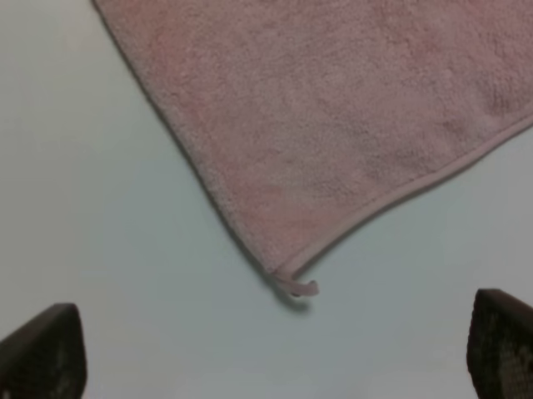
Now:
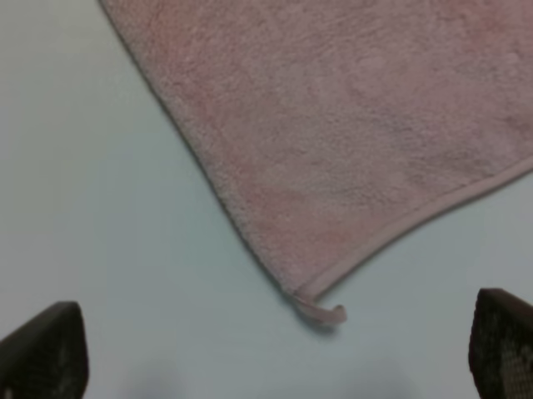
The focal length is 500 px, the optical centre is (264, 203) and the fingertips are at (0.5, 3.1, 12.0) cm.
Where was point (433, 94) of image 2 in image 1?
[384, 103]
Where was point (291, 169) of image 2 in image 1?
[269, 167]
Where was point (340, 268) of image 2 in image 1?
[312, 249]
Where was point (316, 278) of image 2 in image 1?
[292, 257]
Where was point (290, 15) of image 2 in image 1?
[266, 38]
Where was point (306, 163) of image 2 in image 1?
[282, 161]
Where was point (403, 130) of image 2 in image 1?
[361, 133]
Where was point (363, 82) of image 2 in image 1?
[328, 94]
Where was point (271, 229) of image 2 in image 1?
[254, 217]
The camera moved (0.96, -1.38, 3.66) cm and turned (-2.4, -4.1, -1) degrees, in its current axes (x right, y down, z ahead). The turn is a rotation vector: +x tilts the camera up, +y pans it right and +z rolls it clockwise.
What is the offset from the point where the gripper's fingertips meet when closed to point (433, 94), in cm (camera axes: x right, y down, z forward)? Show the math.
Match in image 1: (384, 103)
Lens distortion: small, but the shift is too small to rely on once the turn is undone
Depth ~ 20.7 cm
Right of the camera = (x - centre x) * depth / focal length = (433 - 264) * 20.7 / 500 = 7.0 cm
Down from the camera = (y - centre y) * depth / focal length = (94 - 203) * 20.7 / 500 = -4.5 cm
From the fingertips = (right, down, depth) - fingertips = (7.0, -4.5, 20.7) - (0.5, 3.1, 12.0) = (6.5, -7.6, 8.7) cm
Between the fingers? no
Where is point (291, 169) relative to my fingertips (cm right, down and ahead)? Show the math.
Match in image 1: (269, 167)
Lens distortion: small
With the camera's turn undone = (269, 167) rotated by (2.4, 4.1, 1) degrees = (306, 146)
Disparity in y = 146 - 169 = -23 px
Pixels from centre = 146 - 203 = -57 px
Depth = (focal length * move down - pixels from centre * move ahead) / disparity = (500 * (-1.38) - (-57) * 3.66) / (-23) = (-690 - (-208.62)) / (-23) = -481.38 / (-23) = 20.9 cm
Right of the camera = (x - centre x) * depth / focal length = (291 - 264) * 20.9 / 500 = 1.1 cm
Down from the camera = (y - centre y) * depth / focal length = (169 - 203) * 20.9 / 500 = -1.4 cm
From the fingertips = (right, down, depth) - fingertips = (1.1, -1.4, 20.9) - (0.5, 3.1, 12.0) = (0.6, -4.5, 8.9) cm
Between the fingers? no
